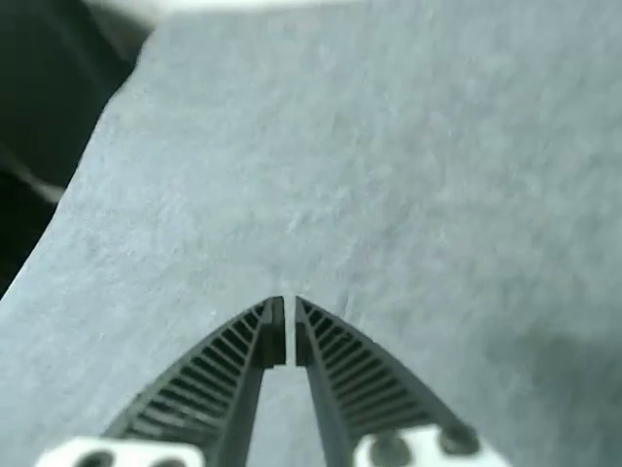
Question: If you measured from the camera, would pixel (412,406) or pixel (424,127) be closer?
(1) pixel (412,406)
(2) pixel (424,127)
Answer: 1

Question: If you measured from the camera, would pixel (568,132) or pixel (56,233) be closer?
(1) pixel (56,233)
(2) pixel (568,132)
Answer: 2

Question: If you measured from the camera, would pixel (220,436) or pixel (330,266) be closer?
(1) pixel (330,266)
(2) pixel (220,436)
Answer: 2

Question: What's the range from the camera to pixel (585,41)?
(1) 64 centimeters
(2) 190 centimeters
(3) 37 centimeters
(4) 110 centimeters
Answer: 3

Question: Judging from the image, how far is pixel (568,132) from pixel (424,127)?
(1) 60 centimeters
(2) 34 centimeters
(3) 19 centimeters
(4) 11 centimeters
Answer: 4

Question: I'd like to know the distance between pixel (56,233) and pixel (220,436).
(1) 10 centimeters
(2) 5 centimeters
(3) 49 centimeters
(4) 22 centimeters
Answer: 3

